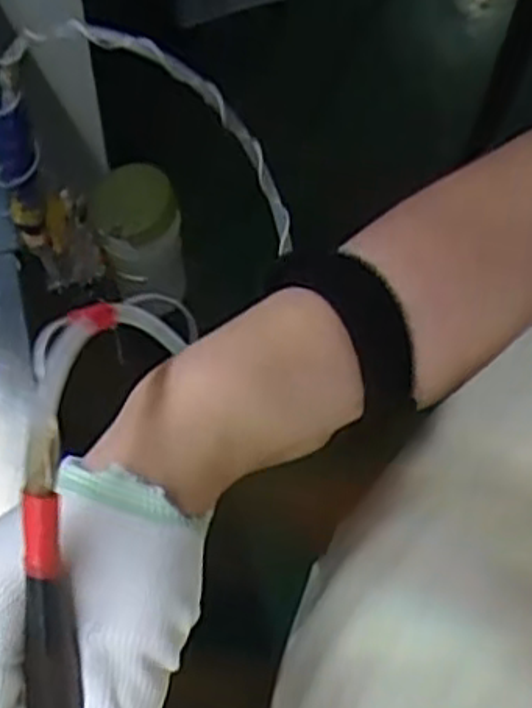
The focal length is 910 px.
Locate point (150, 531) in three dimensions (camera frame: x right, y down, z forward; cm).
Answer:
(-3.4, 5.2, 26.0)

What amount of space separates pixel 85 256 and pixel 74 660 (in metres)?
0.58

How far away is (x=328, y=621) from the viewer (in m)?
0.32

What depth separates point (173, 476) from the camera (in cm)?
27.8

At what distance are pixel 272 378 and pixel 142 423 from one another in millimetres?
43

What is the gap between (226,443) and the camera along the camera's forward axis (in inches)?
11.27

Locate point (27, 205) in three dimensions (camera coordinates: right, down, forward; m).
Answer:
(-0.175, -0.107, 0.678)

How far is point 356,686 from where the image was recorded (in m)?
0.27

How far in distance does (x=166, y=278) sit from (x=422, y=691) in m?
0.62

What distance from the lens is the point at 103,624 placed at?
0.826ft

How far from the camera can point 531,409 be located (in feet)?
0.83

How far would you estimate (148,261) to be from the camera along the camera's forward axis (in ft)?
2.61

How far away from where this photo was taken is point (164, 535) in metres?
0.26

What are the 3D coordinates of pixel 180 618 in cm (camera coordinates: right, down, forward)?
(-2.5, 7.8, 26.0)

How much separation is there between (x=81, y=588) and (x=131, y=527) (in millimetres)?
23

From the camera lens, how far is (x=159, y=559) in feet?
0.85

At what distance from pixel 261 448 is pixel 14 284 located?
0.46 metres

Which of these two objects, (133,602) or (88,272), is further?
(88,272)

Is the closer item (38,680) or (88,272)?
(38,680)
